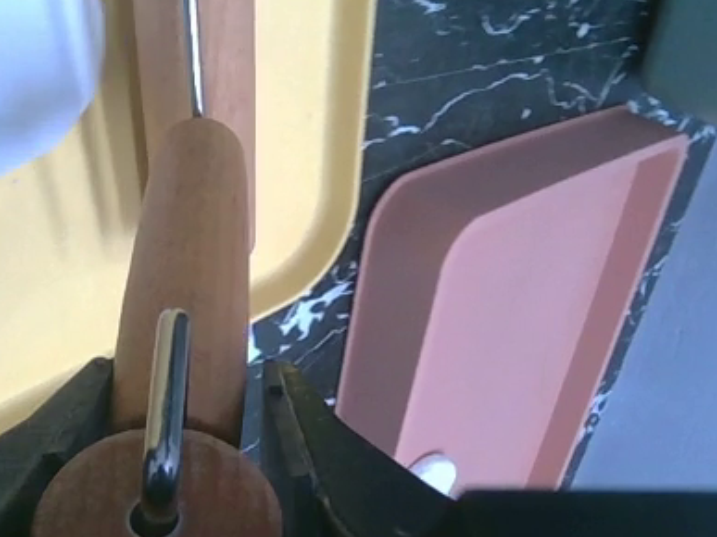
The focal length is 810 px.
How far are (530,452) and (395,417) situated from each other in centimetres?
25.9

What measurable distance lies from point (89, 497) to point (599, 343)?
0.51 m

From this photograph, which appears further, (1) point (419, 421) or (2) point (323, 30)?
(1) point (419, 421)

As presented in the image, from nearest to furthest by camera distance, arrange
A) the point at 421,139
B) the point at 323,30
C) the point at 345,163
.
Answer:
the point at 323,30, the point at 345,163, the point at 421,139

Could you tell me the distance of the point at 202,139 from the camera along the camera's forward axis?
156 millimetres

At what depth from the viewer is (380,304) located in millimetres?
355

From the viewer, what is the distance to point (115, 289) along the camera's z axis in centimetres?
25.1

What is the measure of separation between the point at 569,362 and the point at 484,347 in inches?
5.32

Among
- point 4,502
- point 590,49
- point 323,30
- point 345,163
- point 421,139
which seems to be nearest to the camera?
point 4,502

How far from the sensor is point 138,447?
0.295 feet

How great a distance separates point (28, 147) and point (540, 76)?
27.6 centimetres

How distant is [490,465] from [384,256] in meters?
0.26

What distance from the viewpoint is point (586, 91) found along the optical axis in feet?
1.46

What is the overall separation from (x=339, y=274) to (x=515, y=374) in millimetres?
201

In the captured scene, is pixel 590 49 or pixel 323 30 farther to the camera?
pixel 590 49

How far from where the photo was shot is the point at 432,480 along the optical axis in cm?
45.7

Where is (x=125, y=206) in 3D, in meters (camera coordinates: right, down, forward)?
(-0.072, -0.019, 0.238)

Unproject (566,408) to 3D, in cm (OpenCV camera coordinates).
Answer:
(14.1, 9.8, 58.8)

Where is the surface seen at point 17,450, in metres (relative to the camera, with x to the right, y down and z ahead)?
(-0.041, 0.022, 0.090)

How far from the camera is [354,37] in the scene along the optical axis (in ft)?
0.89

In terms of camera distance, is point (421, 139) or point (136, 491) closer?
point (136, 491)

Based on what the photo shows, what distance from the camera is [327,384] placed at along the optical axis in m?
0.38

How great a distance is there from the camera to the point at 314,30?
0.870 ft
